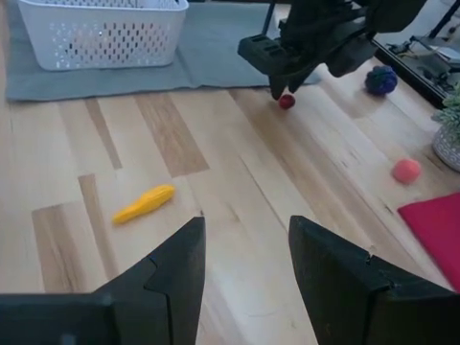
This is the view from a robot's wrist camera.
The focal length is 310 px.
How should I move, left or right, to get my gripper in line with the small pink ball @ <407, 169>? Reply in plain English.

Aligning the TCP with the small pink ball @ <407, 169> requires a shift to the right.

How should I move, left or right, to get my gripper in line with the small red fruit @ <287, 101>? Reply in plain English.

Aligning the TCP with the small red fruit @ <287, 101> requires a shift to the right.

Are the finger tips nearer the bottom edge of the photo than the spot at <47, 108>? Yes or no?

Yes.

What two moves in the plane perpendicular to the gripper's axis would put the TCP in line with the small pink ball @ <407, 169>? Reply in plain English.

In gripper coordinates, pointing the fingers straight at the small pink ball @ <407, 169> calls for a shift of 23.6 cm to the right and 7.9 cm down.

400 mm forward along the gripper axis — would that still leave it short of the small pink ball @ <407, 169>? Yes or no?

no

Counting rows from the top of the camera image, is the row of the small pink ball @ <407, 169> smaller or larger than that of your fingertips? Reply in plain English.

The row number is smaller for the small pink ball @ <407, 169>.

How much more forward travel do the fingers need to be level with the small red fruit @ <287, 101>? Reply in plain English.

Moving straight along its axis, the tool tip reaches the level of the small red fruit @ <287, 101> after 36.1 cm.

